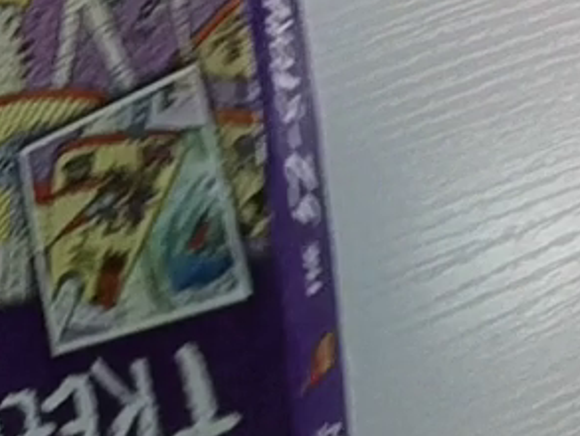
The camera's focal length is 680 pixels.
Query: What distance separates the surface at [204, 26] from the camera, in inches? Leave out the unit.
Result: 4.1
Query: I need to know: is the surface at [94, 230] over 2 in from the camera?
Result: yep
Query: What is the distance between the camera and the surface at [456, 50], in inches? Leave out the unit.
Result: 5.8
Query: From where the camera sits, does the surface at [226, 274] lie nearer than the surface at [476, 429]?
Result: yep
